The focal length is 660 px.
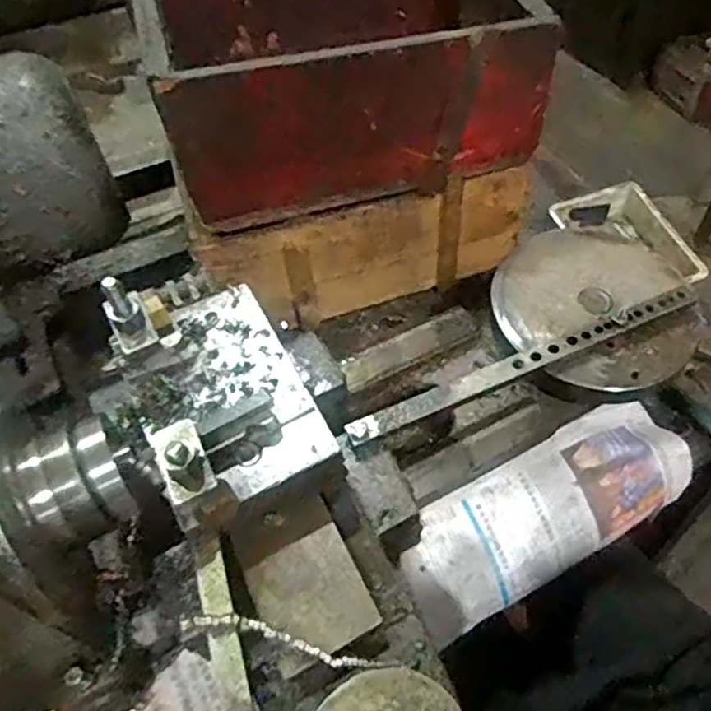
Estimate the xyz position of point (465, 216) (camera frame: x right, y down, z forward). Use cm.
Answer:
(12.2, -15.3, 71.1)

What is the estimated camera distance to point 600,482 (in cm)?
60.5

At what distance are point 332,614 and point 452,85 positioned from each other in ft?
1.47

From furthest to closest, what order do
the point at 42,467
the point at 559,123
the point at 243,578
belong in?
the point at 559,123
the point at 243,578
the point at 42,467

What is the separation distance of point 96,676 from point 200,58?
0.59 metres

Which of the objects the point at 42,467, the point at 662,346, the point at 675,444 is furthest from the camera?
the point at 675,444

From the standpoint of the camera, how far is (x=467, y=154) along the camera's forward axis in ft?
2.10

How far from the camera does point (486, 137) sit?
2.070 feet

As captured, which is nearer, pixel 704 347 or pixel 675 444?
pixel 704 347

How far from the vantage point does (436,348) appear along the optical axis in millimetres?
603

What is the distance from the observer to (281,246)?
0.66 metres

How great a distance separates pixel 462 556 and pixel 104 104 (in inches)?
36.58

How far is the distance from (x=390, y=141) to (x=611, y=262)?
243 mm

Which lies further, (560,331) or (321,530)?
(560,331)

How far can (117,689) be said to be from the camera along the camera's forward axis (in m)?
0.47

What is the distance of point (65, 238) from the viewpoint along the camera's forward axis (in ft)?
2.11

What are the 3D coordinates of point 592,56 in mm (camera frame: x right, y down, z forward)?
(840, -1065, 2218)

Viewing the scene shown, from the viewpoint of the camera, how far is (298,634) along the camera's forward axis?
42.8 centimetres

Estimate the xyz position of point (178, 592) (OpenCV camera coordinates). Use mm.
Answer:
(-120, 162, 477)

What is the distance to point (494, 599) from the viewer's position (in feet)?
1.89

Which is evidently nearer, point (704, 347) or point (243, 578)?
point (243, 578)

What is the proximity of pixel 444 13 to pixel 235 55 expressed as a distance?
0.24 metres

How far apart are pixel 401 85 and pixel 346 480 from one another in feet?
1.11
